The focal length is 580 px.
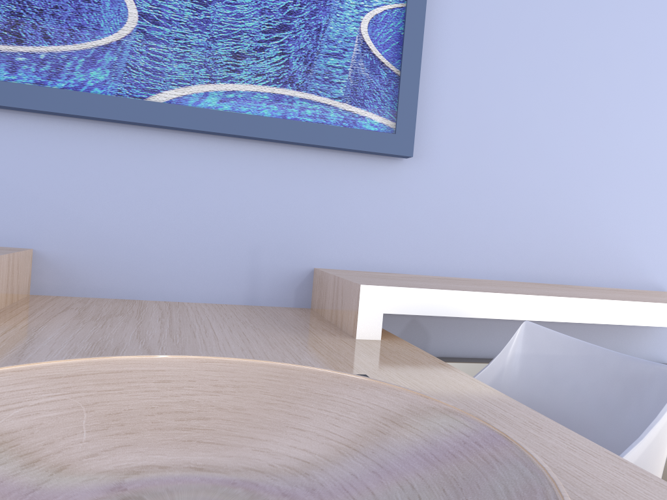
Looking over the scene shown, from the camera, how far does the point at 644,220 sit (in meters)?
2.02

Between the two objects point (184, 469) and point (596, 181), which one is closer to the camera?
point (184, 469)

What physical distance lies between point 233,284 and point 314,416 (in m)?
1.14

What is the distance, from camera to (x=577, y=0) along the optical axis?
1908 mm

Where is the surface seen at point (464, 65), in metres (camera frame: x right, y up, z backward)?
(0.41, 0.58, -1.81)

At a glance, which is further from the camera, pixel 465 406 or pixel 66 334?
pixel 66 334

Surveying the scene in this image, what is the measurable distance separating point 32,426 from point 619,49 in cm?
208

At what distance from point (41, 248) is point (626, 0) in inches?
78.8

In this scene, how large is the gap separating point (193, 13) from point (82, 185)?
0.55 metres

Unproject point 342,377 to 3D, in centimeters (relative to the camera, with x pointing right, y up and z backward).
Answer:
(1, -13, -61)

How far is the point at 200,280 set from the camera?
164 centimetres

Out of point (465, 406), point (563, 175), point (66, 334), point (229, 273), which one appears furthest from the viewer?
point (563, 175)

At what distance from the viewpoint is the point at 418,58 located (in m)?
1.70

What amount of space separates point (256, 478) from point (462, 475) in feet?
0.57

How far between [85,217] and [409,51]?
40.5 inches

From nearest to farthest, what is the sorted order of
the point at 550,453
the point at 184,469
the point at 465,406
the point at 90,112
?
the point at 184,469 → the point at 550,453 → the point at 465,406 → the point at 90,112

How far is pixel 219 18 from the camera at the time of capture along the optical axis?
1.55 meters

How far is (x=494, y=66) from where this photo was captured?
1.84 m

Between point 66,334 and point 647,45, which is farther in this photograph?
point 647,45

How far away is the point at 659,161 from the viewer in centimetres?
202

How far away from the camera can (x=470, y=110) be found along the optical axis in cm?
183

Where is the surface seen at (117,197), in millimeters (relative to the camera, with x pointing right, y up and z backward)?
(-589, 143, -1575)

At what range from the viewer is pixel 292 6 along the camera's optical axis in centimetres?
160
